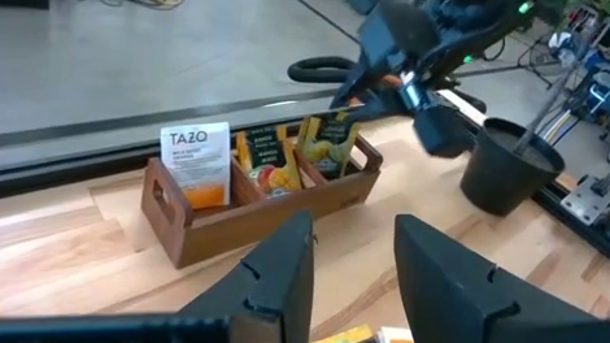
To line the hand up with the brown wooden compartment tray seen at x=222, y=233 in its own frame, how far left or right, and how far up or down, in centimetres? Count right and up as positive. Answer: -9.6, -12.9
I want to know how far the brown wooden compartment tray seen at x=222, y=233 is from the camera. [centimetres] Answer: 36.2
